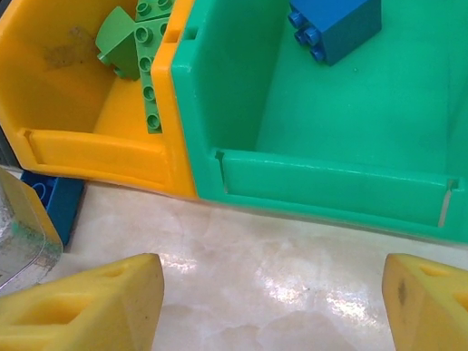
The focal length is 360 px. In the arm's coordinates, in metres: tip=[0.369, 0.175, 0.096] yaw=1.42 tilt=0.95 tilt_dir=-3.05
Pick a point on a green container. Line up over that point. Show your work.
Green container: at (344, 189)
Where the gripper would land: (330, 289)
Gap right in the picture ≈ 0.015 m
Gap up in the picture ≈ 0.035 m
Picture right, in the arm's axes = (cos(yaw), sin(yaw)) = (cos(1.42), sin(1.42)) = (0.150, 0.989)
Picture up, in the arm's axes = (-sin(yaw), cos(yaw)) = (-0.989, 0.150)
Move = gap right × picture right + gap up × picture up = 0.015 × (0.150, 0.989) + 0.035 × (-0.989, 0.150) = (-0.032, 0.020) m
Target = tip + move = (0.369, 0.175) + (-0.032, 0.020) = (0.337, 0.195) m
Distance to move = √((-0.032)² + 0.020²) = 0.038 m
Lined up to begin with (within 0.02 m)? 0.038 ≥ 0.02, so no
